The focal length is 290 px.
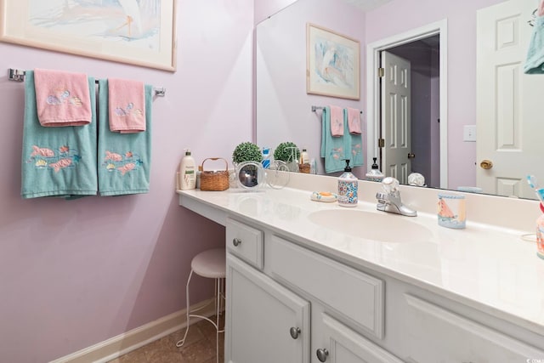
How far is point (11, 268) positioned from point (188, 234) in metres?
0.79

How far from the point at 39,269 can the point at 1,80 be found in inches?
32.3

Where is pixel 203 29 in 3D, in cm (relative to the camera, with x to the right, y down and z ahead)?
(-40, -90, 170)

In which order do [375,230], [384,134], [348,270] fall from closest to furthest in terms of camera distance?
[348,270]
[375,230]
[384,134]

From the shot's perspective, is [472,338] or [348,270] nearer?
[472,338]

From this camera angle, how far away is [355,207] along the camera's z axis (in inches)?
47.0

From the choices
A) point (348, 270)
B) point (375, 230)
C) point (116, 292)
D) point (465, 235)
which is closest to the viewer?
point (348, 270)

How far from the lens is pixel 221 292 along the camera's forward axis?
1780 millimetres

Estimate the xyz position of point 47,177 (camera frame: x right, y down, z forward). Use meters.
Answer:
(-0.94, -0.02, 1.20)

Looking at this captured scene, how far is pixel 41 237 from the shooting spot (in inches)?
50.7

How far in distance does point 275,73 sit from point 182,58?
0.57 m

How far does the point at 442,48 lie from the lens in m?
1.04

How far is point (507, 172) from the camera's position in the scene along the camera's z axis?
910 millimetres

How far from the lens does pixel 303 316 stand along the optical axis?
0.83 metres

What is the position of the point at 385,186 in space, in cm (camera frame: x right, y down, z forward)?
(44, 2, 112)

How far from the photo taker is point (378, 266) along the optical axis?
60cm

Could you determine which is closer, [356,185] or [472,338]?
[472,338]

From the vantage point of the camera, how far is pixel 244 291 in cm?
109

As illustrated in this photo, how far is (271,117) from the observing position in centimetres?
186

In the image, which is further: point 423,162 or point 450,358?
point 423,162

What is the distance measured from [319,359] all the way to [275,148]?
1260 mm

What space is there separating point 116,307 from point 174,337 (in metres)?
0.37

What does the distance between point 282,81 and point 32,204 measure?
1.44m
